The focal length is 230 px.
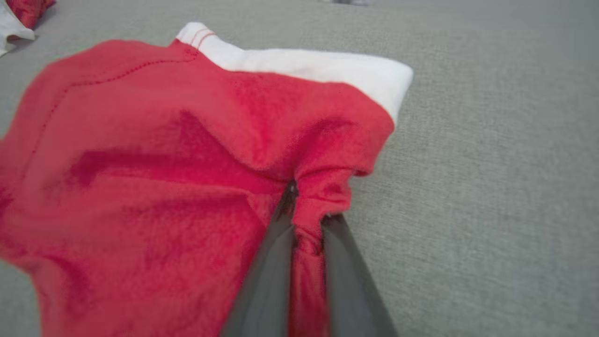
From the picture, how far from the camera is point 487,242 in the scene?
0.341 ft

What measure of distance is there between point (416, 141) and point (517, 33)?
0.522 feet

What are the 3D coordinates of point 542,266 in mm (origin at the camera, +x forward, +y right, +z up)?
(97, 108, -44)

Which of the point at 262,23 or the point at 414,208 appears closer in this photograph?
the point at 414,208

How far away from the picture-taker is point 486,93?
0.484 feet

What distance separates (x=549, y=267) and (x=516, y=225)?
0.02 metres

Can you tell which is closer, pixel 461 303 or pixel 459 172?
pixel 461 303

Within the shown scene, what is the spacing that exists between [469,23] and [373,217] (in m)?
0.21

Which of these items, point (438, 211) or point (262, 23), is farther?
point (262, 23)

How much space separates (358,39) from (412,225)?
0.15m

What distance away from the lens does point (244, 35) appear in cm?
20.4

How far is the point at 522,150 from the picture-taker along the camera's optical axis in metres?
0.12

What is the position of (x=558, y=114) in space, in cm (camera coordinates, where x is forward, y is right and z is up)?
(13.6, 16.1, 3.2)

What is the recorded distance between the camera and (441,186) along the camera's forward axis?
0.12 m

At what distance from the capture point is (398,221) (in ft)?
0.37

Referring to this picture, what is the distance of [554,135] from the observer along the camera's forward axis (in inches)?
5.06

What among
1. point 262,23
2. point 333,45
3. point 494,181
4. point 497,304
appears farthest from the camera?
point 262,23

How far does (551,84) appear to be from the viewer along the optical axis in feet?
0.49

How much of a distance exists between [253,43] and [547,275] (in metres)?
0.23

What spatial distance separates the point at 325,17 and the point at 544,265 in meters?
0.23

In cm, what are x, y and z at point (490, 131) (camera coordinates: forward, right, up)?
(13.2, 11.2, 2.1)

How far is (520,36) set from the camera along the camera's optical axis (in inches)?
7.13

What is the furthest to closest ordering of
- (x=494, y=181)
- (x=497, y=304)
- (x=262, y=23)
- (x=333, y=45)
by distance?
(x=262, y=23) → (x=333, y=45) → (x=494, y=181) → (x=497, y=304)
